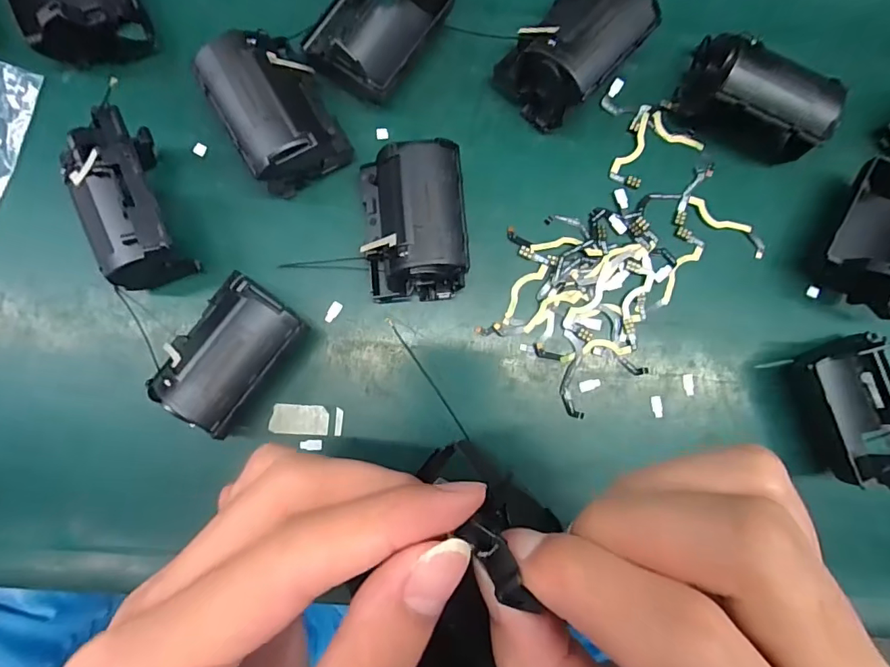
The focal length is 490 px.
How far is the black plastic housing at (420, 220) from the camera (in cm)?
24.2
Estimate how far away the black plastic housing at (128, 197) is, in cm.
23.1
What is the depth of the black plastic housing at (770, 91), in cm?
25.4
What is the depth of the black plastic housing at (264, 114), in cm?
24.1
